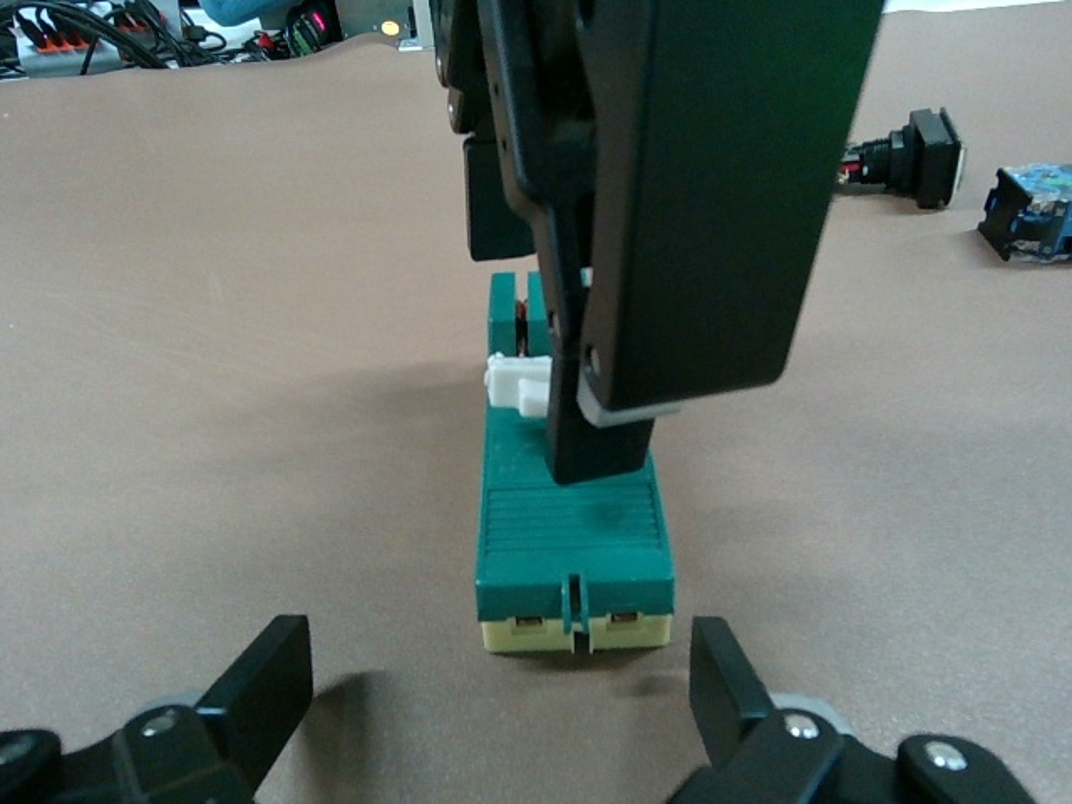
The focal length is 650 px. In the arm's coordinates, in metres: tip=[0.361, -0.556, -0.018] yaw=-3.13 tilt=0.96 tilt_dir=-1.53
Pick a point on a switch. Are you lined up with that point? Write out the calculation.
Switch: at (575, 535)
Where the gripper would land if it went straight down: (500, 654)
Error right in the image ≈ 0.020 m
Error up in the image ≈ 0.008 m
Image right, in the arm's axes = (cos(yaw), sin(yaw)) = (cos(-3.13), sin(-3.13)) = (-1.000, -0.012)
Image up, in the arm's axes = (-sin(yaw), cos(yaw)) = (0.012, -1.000)
Move = error right × image right + error up × image up = 0.020 × (-1.000, -0.012) + 0.008 × (0.012, -1.000) = (-0.020, -0.008) m
Target = tip + move = (0.361, -0.556) + (-0.020, -0.008) = (0.341, -0.564) m
Length of the move = √((-0.020)² + (-0.008)²) = 0.022 m
Lined up (within 0.02 m)? 0.022 ≥ 0.02, so no
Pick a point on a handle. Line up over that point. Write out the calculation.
Handle: at (515, 382)
Where the gripper would land if it went straight down: (500, 654)
Error right in the image ≈ 0.007 m
Error up in the image ≈ 0.037 m
Image right, in the arm's axes = (cos(yaw), sin(yaw)) = (cos(-3.13), sin(-3.13)) = (-1.000, -0.012)
Image up, in the arm's axes = (-sin(yaw), cos(yaw)) = (0.012, -1.000)
Move = error right × image right + error up × image up = 0.007 × (-1.000, -0.012) + 0.037 × (0.012, -1.000) = (-0.007, -0.037) m
Target = tip + move = (0.361, -0.556) + (-0.007, -0.037) = (0.354, -0.593) m
Length of the move = √((-0.007)² + (-0.037)²) = 0.038 m
Lined up before moving (within 0.02 m)? 0.038 ≥ 0.02, so no
